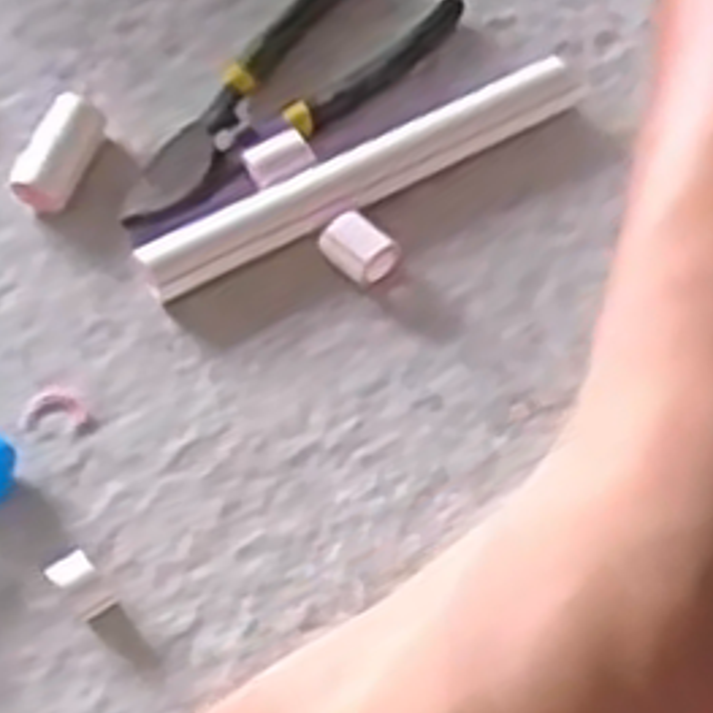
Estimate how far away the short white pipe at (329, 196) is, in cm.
63.2
